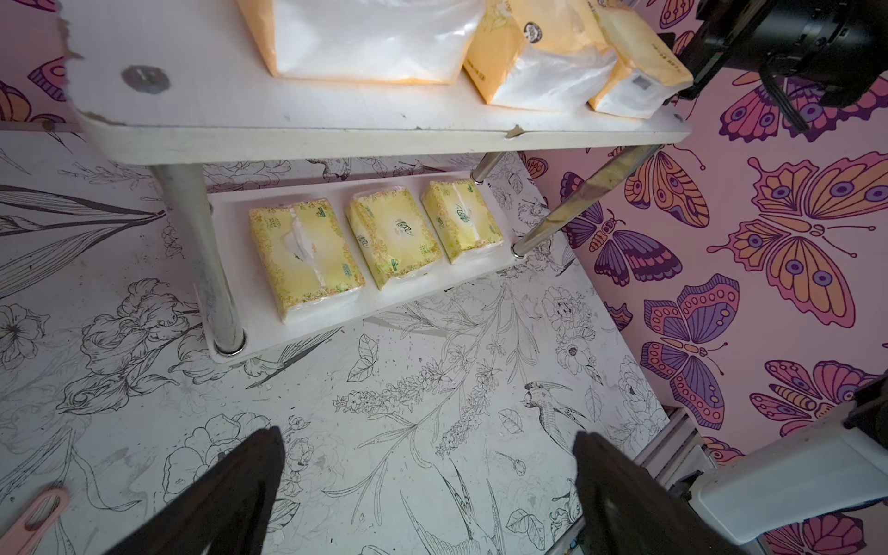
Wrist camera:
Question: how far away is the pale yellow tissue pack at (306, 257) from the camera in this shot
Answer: Around 34.4 centimetres

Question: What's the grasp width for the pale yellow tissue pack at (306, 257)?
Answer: Around 9.0 centimetres

